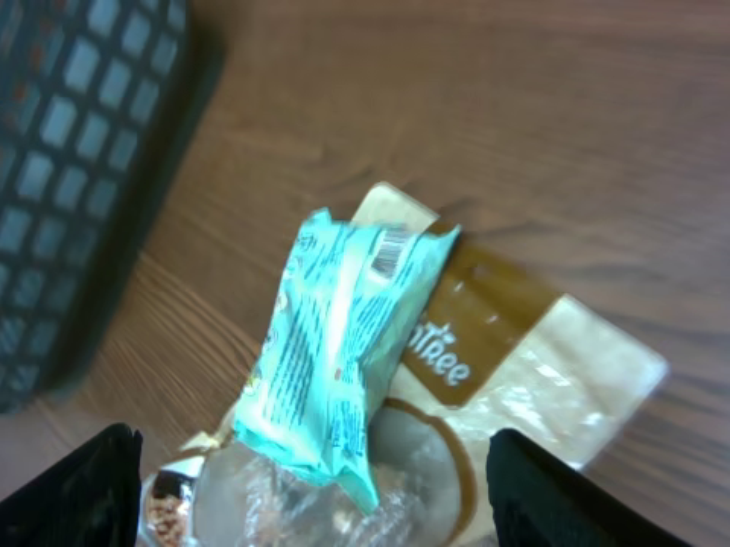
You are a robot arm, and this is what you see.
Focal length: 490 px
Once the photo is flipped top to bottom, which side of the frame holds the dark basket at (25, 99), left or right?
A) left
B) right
A
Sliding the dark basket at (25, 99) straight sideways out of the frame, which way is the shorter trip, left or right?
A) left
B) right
A
